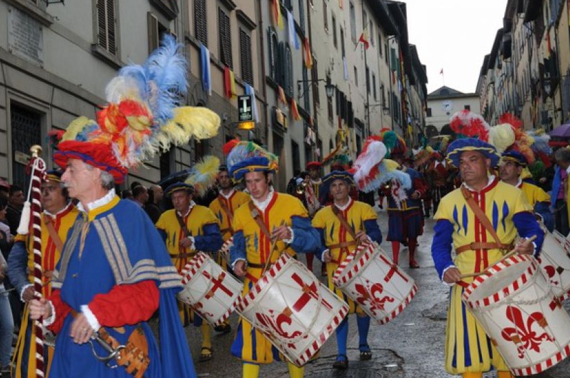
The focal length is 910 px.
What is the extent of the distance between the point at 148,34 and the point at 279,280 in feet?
41.7

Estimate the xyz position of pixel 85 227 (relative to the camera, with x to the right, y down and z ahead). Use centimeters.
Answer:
(-89, 17, 406)

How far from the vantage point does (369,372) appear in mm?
7724

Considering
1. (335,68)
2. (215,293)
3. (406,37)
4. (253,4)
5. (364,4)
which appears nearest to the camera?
(215,293)

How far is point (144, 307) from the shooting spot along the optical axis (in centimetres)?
384

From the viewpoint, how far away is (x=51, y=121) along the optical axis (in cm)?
1313

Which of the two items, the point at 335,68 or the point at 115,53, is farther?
the point at 335,68

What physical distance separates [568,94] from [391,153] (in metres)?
22.5

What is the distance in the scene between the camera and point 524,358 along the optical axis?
17.5 ft

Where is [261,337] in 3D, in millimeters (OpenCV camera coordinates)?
(-165, 1033, 6318)

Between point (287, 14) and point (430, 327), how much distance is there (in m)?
22.5

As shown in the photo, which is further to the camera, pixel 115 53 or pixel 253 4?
pixel 253 4

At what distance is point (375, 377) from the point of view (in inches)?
295

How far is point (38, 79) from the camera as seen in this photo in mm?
12689

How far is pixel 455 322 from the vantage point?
5.84 meters

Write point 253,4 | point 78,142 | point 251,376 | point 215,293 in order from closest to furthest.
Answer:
point 78,142 < point 251,376 < point 215,293 < point 253,4

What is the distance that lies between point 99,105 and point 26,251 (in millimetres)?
9404

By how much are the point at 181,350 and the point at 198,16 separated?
1792cm

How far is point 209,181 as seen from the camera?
1041 centimetres

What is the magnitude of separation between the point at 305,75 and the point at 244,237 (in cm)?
2797

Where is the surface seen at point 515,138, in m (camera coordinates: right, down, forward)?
(2.35, -0.51, 9.34)

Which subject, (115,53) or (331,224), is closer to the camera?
(331,224)

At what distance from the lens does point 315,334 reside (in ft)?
20.0
